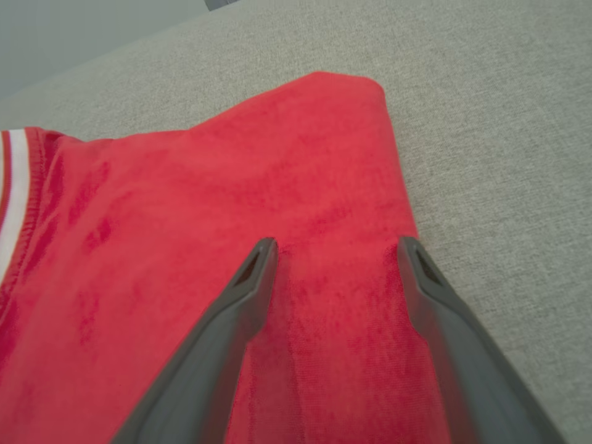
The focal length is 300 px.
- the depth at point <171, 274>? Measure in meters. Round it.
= 0.13
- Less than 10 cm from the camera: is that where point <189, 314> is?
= no
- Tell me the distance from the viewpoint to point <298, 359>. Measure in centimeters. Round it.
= 11
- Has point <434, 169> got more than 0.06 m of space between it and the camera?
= yes
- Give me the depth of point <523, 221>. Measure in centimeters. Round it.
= 11
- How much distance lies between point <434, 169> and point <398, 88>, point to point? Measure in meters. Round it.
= 0.06
